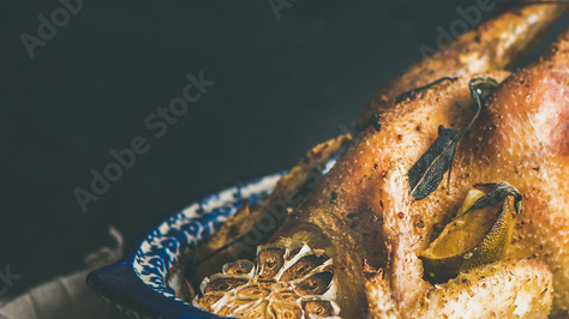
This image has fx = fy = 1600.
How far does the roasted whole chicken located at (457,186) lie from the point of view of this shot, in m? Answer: About 0.669m
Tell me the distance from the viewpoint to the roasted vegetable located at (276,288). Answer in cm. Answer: About 63.1cm
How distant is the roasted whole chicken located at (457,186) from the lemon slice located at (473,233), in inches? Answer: About 1.0in
